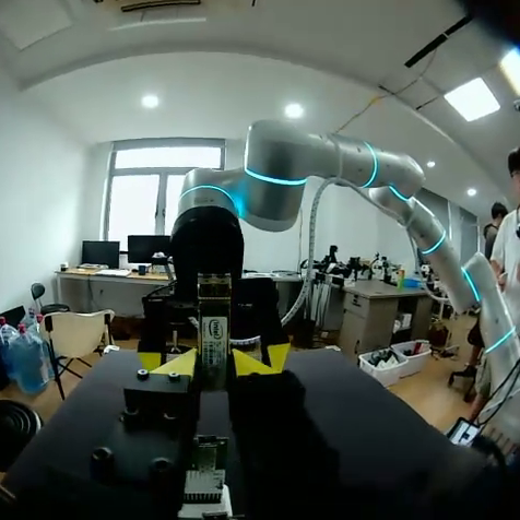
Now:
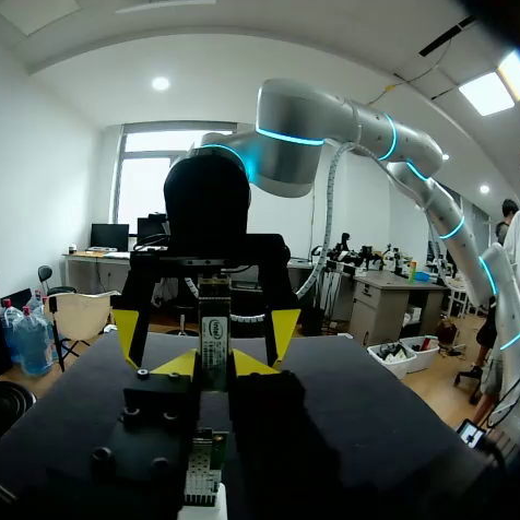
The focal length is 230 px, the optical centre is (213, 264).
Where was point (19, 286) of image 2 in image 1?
[12, 304]
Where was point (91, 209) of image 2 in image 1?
[81, 226]
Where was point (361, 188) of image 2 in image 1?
[347, 200]
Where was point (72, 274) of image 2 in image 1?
[64, 292]
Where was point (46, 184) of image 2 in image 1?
[38, 201]
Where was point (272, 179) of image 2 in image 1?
[260, 217]
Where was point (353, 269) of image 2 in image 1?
[342, 280]
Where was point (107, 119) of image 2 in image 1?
[98, 136]
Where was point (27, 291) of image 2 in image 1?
[21, 308]
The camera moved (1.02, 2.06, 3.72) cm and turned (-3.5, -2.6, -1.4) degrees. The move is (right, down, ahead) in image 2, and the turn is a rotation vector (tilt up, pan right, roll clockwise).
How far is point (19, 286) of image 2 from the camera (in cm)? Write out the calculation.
Match in image 1: (12, 304)
Lens distortion: too large to triangulate
Depth by eye ≈ 162.1 cm
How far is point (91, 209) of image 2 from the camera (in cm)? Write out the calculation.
Match in image 1: (81, 226)
Lens distortion: too large to triangulate
Depth by eye ≈ 287.1 cm
